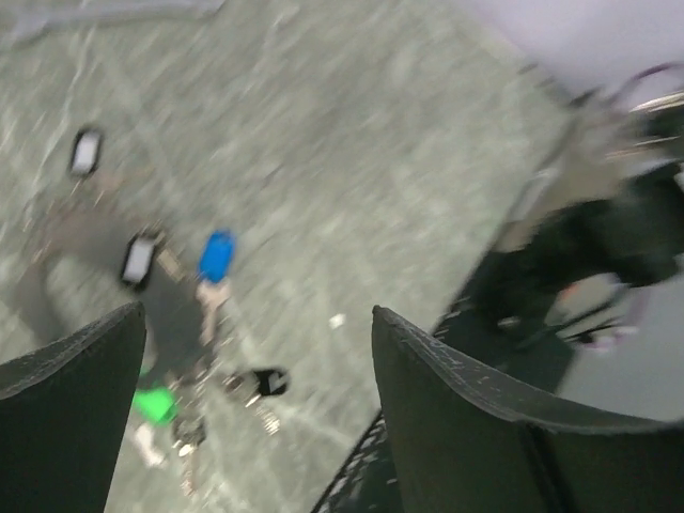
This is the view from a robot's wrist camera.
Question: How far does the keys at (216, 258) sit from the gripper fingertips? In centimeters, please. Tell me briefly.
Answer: The gap between the jaw tips and the keys at (216, 258) is about 23.1 cm.

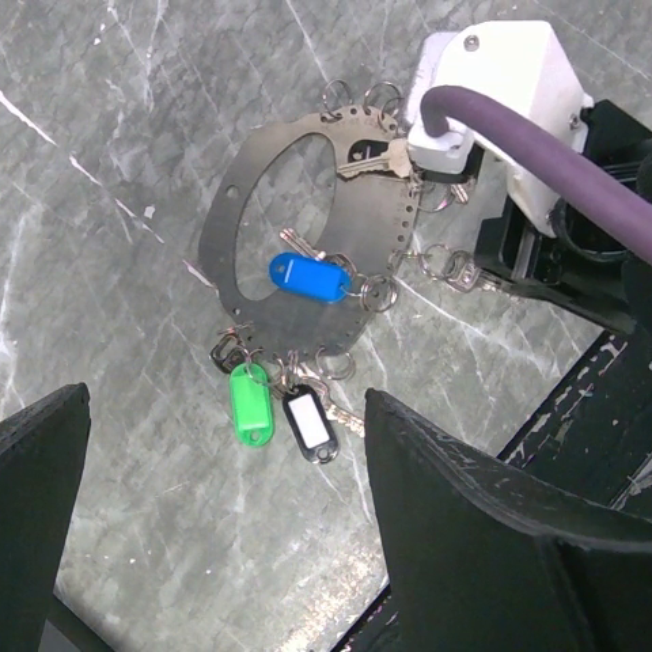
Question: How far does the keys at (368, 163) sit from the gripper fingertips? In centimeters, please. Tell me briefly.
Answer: The gap between the jaw tips and the keys at (368, 163) is about 25.9 cm.

